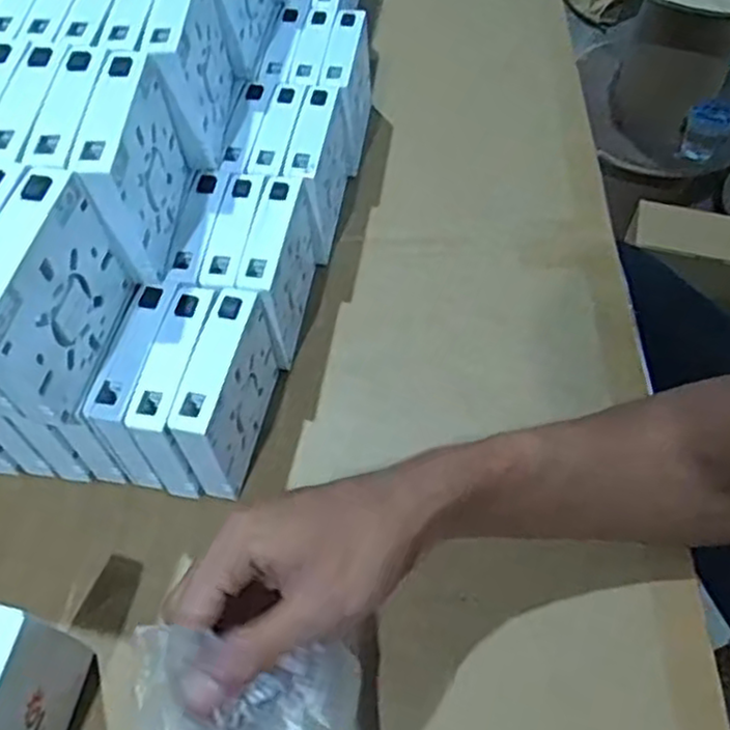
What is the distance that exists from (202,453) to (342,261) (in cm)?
18.5

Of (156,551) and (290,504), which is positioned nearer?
(290,504)

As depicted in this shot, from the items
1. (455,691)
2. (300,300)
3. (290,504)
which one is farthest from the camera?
(300,300)

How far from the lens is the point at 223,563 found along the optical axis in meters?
0.329

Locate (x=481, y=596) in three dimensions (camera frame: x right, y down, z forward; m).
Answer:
(0.061, 0.120, 0.393)

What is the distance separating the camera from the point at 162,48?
0.376m

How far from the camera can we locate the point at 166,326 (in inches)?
15.34

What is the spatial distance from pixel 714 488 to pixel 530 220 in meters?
0.238

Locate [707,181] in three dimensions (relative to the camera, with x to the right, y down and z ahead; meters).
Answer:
(0.558, -0.298, 1.168)

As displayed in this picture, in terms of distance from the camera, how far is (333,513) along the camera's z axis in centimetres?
32.4

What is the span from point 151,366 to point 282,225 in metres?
0.112

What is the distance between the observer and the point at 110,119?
349mm

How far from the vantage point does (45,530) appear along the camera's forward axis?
0.424 meters

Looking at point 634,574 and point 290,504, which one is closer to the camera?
point 290,504

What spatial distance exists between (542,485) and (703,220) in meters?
0.898

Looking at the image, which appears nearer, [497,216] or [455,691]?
[455,691]

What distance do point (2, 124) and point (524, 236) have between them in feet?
1.100

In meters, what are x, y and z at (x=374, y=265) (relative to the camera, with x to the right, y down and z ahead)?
(0.007, -0.069, 0.509)

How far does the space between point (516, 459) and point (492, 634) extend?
0.098 meters

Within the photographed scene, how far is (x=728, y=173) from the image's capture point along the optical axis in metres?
1.144

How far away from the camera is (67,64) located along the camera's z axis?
0.365 meters

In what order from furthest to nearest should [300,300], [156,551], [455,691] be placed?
1. [300,300]
2. [156,551]
3. [455,691]

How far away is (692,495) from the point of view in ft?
1.205
